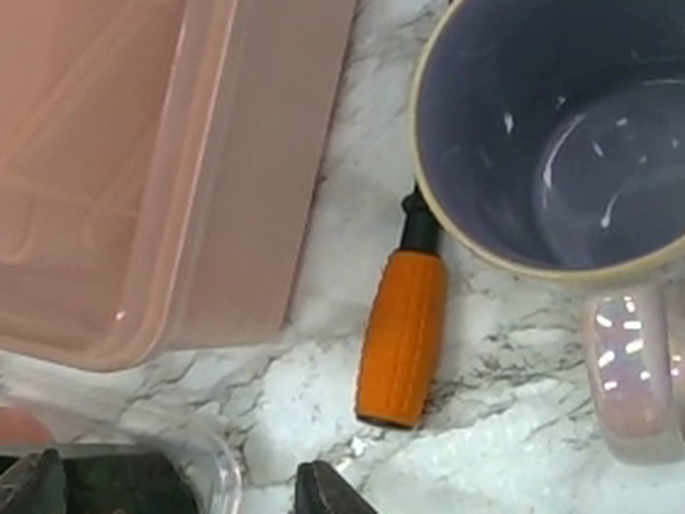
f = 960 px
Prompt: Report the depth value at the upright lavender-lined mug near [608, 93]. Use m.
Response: 0.333m.

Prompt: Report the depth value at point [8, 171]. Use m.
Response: 0.246m.

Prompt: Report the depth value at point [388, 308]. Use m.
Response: 0.350m.

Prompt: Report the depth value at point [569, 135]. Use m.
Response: 0.342m.

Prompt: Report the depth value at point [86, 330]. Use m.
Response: 0.279m.

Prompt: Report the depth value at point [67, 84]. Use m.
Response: 0.260m.

